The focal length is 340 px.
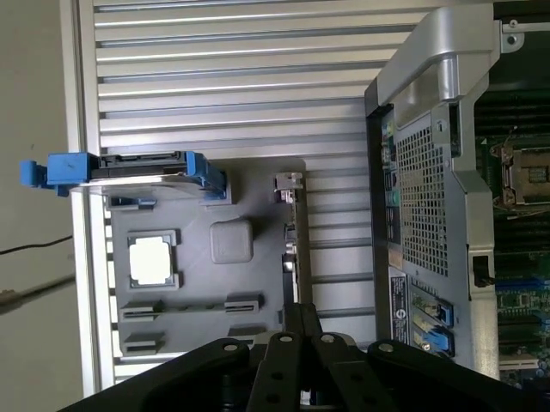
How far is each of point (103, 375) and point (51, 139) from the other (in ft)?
3.692

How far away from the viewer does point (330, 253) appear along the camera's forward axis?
382 millimetres

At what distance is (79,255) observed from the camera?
37.9 cm

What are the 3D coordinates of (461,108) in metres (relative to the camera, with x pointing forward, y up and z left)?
(0.224, 0.067, -0.124)

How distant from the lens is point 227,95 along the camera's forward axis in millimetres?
381

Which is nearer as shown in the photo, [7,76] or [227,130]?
[227,130]

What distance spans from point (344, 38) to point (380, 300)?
0.294 metres

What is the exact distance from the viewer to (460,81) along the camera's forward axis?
0.699 ft

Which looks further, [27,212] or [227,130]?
[27,212]

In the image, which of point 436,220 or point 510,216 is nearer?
point 436,220

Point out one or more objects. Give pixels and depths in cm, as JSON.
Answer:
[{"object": "slim blade", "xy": [290, 244], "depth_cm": 30.3}]

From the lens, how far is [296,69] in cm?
38.1

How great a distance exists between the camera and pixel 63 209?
48.27 inches

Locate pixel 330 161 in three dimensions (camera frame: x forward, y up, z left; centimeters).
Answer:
(38.1, 5.4, -6.1)

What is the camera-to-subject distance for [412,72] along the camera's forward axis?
246mm

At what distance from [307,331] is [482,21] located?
21.6 centimetres

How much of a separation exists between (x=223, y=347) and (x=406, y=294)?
304 mm

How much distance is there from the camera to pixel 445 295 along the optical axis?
242 millimetres
